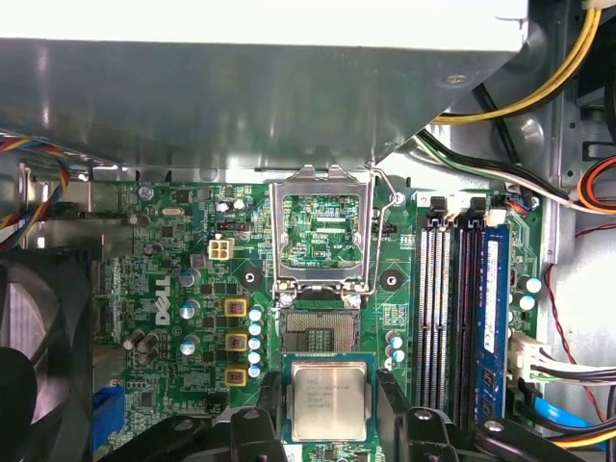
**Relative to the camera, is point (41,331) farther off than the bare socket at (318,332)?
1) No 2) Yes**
1) No

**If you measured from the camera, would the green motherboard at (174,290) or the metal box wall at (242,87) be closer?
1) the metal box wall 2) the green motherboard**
1) the metal box wall

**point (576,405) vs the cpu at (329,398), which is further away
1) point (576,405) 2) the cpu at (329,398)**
1) point (576,405)

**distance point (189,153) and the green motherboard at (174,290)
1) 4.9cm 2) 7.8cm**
2) 7.8cm

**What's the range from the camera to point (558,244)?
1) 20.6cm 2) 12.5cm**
1) 20.6cm

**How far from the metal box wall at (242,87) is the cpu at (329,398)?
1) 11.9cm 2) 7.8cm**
1) 11.9cm

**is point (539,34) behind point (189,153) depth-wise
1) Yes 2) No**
1) Yes

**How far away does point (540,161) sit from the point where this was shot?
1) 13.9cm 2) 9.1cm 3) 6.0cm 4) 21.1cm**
4) 21.1cm

